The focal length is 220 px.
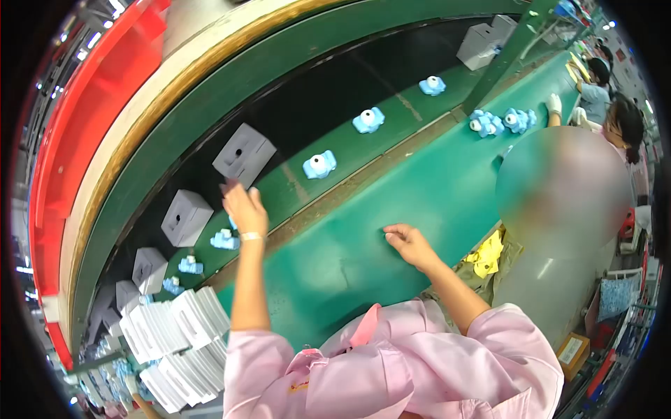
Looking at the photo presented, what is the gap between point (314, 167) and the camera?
1.773 feet

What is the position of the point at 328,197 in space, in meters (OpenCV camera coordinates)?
(-0.031, -0.033, 0.555)

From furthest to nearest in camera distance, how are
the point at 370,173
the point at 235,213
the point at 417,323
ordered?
1. the point at 370,173
2. the point at 235,213
3. the point at 417,323

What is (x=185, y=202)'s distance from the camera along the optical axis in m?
0.494

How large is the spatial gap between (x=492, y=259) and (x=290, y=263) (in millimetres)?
794

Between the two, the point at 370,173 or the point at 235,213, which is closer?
the point at 235,213

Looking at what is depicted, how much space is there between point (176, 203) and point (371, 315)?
0.597 metres

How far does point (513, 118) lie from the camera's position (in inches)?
19.31

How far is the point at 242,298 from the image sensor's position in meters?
0.342

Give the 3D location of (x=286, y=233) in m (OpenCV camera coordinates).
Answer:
(-0.139, 0.058, 0.543)

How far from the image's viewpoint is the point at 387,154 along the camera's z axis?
0.560 metres

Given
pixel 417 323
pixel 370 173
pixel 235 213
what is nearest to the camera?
pixel 417 323

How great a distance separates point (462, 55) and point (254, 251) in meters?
0.953

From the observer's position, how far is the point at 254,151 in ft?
1.660

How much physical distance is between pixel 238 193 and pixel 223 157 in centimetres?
17.0

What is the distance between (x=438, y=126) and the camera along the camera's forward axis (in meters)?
0.556

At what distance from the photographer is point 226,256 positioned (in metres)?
0.565

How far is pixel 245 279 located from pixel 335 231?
249 mm

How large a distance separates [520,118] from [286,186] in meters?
0.800

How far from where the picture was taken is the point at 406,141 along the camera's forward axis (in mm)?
564

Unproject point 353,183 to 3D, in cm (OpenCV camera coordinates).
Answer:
(3.4, -7.1, 55.2)
